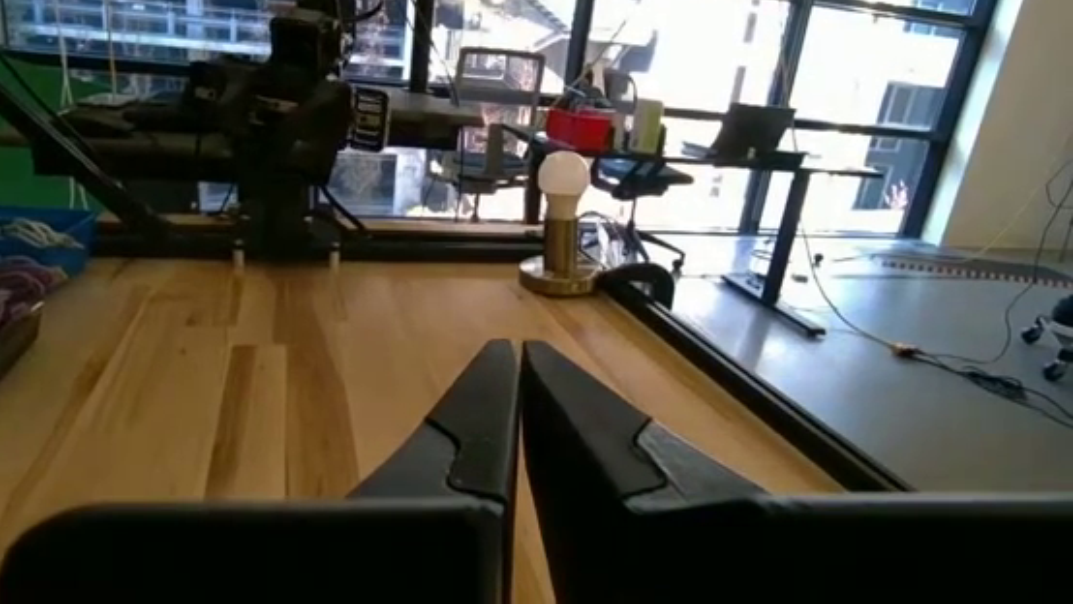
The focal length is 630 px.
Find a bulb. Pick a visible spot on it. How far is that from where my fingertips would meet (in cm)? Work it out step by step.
Where the fingertips would meet: at (525, 366), depth ≈ 10.9 cm
Bulb: at (562, 171), depth ≈ 70.9 cm
Ahead = object depth − fingertip depth = 70.9 − 10.9 = 60.0 cm
Right of the fingertips ≈ 10.1 cm
Down from the fingertips ≈ -11.7 cm
Distance = √(ahead² + right² + down²) = √(60.0² + 10.1² + (-11.7)²) = 62.0 cm
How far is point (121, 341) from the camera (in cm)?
50.8
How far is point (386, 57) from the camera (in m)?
3.253
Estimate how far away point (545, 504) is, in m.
0.086
